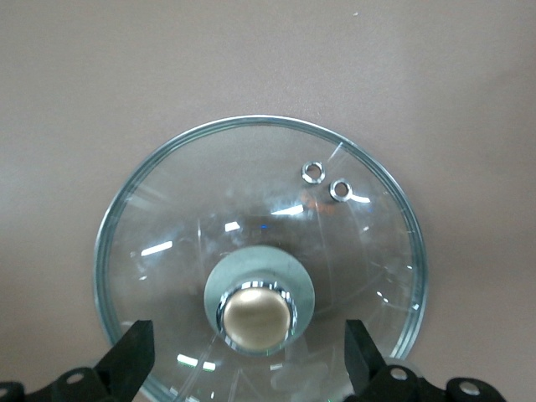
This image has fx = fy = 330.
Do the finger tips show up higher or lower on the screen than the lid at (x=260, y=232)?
The finger tips are lower in the image.
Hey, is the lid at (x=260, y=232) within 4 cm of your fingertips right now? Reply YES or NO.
NO
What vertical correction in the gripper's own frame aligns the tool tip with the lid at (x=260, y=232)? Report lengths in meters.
It's 0.036 m up.
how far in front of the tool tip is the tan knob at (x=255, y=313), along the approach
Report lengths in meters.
That'd be 0.016 m.
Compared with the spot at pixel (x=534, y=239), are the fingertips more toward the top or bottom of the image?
The fingertips are closer to the bottom edge than the spot at pixel (x=534, y=239).
